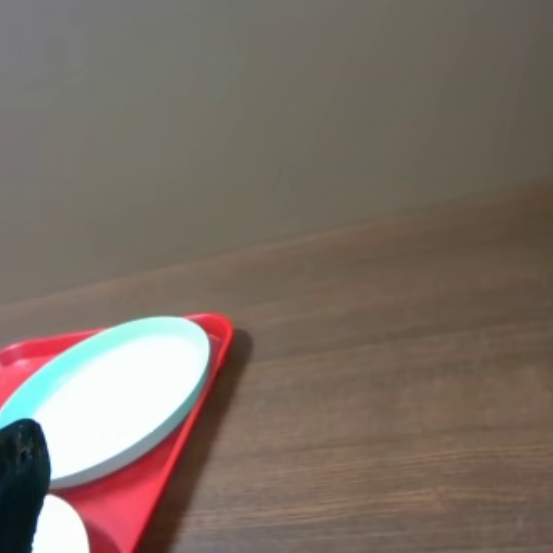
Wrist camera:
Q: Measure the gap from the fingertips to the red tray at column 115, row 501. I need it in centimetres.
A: I estimate 31.0cm.
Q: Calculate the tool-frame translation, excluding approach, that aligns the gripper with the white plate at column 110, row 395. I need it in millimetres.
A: Shift 168mm left and 229mm down.
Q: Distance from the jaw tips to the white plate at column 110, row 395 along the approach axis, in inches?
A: About 11.4in.
